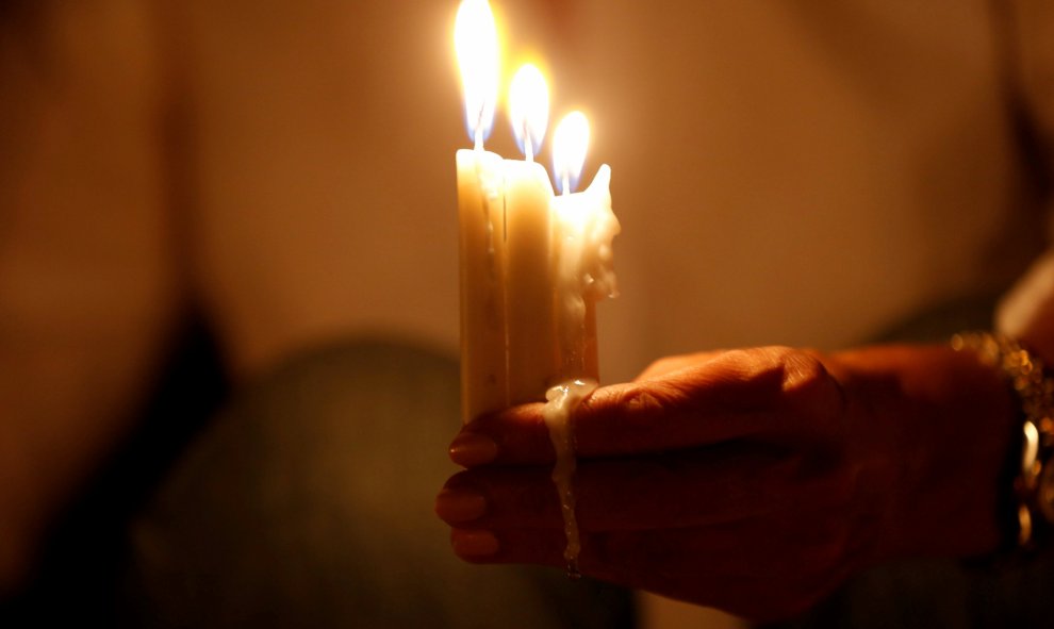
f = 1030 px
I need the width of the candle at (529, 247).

0.5 in

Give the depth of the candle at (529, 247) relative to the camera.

12.0 in

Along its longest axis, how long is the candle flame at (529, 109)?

1.2 in

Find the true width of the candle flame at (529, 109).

0.5 in

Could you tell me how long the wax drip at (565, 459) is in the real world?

2.3 in

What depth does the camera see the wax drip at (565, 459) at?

12.2 in

